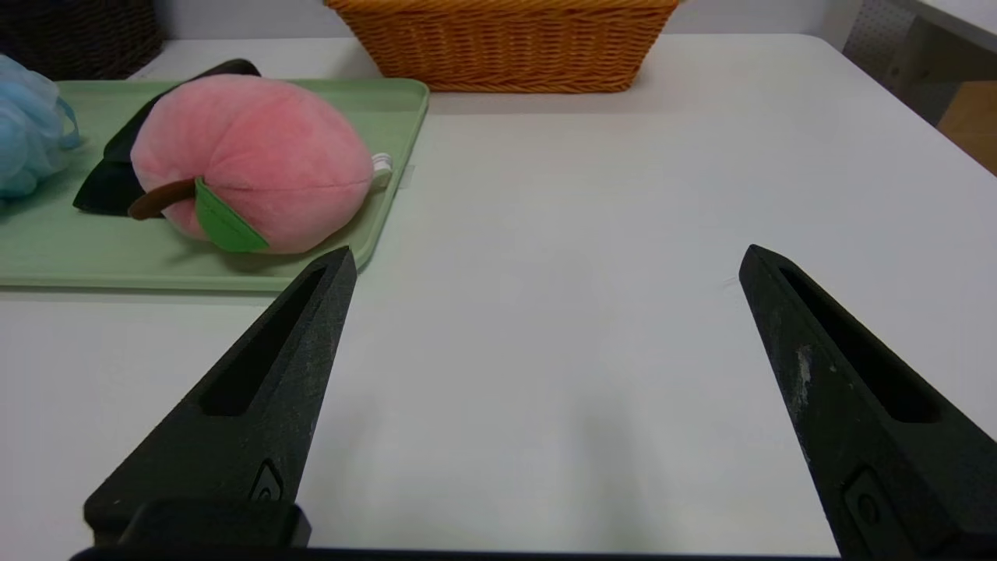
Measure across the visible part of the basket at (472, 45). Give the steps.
Real size ≈ 23.5 cm
Edges: (364, 46), (650, 46)
Apparent size = 650 - 364 = 286 px
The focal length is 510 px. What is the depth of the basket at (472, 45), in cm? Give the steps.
Distance = focal length · real size / apparent size = 510 · 23.5 / 286 = 41.9 cm
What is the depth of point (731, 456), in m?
0.195
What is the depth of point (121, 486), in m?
0.061
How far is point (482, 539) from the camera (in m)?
0.175
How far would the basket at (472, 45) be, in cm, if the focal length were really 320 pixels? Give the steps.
Distance = focal length · real size / apparent size = 320 · 23.5 / 286 = 26.3 cm
